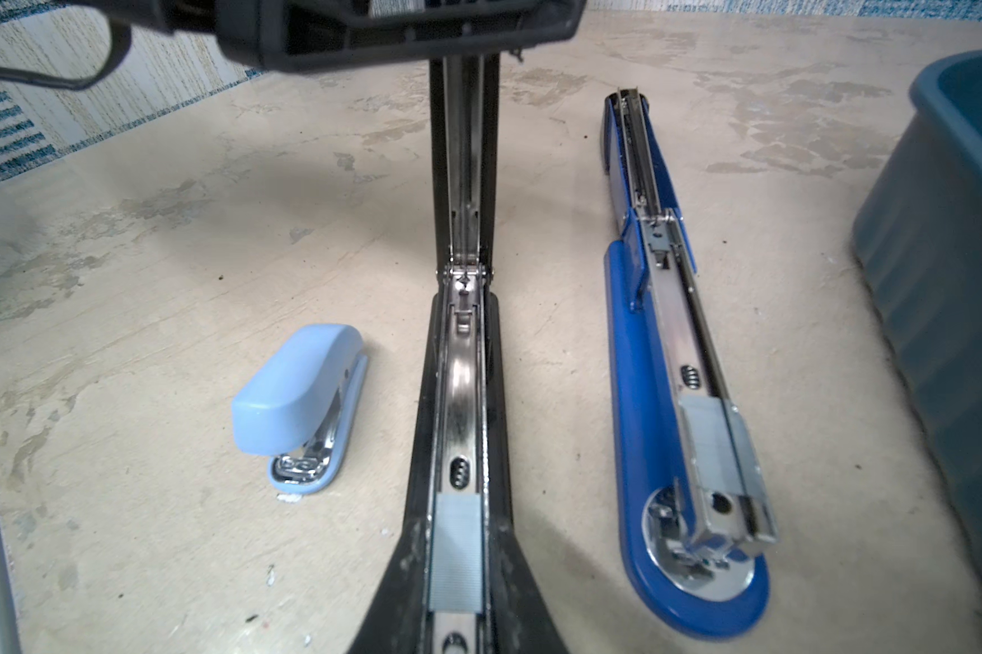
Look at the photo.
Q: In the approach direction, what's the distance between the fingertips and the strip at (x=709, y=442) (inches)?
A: About 0.7 inches along the axis.
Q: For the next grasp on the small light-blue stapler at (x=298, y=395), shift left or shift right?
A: Going by the photo, left.
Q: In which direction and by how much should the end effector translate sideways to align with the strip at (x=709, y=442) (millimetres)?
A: Roughly 71 millimetres to the right for the strip at (x=709, y=442).
